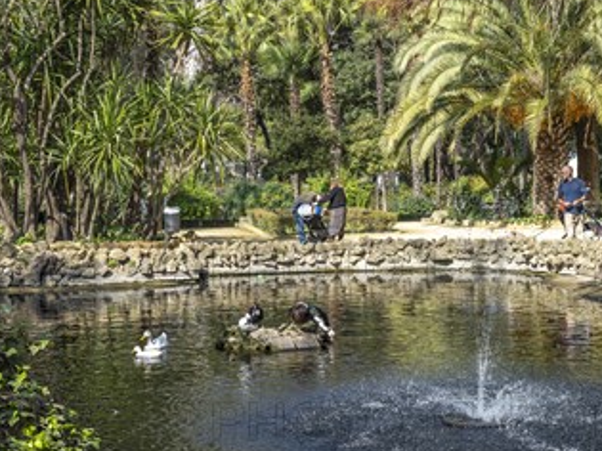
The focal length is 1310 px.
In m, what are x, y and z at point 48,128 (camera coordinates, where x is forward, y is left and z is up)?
(27.51, 5.20, 2.00)

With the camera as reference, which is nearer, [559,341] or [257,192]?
[559,341]

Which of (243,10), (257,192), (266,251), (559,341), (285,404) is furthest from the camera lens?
(243,10)

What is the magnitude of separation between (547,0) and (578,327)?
30.0 ft

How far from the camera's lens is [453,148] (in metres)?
37.9

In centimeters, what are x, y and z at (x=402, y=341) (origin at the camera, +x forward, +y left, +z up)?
(1644, -127, -145)

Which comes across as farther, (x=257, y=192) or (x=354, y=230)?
(x=257, y=192)

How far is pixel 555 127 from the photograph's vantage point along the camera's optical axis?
3294 centimetres

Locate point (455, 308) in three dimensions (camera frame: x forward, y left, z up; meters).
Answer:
(19.60, -2.32, -1.25)

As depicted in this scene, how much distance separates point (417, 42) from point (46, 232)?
1115 centimetres

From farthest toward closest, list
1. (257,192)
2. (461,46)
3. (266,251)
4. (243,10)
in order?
(243,10) → (257,192) → (461,46) → (266,251)

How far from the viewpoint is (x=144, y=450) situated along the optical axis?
430 inches

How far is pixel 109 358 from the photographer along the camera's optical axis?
51.1 ft

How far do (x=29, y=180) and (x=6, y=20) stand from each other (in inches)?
130

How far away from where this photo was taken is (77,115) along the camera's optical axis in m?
27.8

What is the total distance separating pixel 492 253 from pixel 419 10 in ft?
52.9

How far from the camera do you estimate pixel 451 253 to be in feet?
84.3

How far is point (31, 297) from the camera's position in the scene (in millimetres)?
22537

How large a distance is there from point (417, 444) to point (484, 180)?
84.6 feet

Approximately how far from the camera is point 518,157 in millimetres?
37616

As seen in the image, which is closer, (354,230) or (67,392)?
(67,392)

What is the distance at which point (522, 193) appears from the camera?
125 feet

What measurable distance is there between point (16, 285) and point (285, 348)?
961cm
